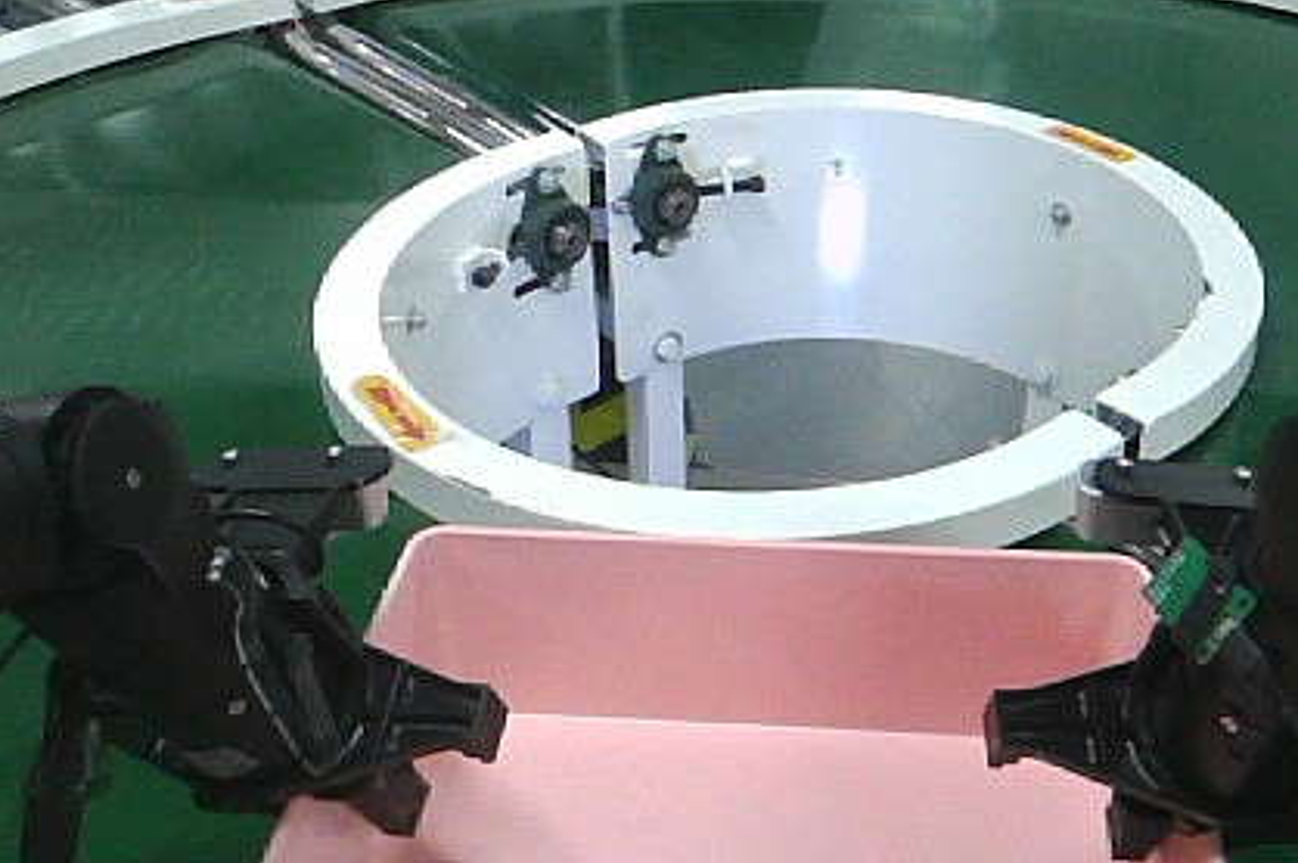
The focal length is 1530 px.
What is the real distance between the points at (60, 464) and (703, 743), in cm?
35.7
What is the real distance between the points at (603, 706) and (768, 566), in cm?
11.0
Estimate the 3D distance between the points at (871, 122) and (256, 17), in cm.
68.6
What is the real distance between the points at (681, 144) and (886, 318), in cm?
25.1
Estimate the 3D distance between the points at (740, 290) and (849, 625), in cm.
69.3
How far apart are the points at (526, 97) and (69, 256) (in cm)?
44.4
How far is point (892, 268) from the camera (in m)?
1.34
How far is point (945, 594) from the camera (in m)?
0.67
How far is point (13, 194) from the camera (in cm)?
124.6
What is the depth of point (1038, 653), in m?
0.68
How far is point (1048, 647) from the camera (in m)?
0.68
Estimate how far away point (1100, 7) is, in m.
1.70
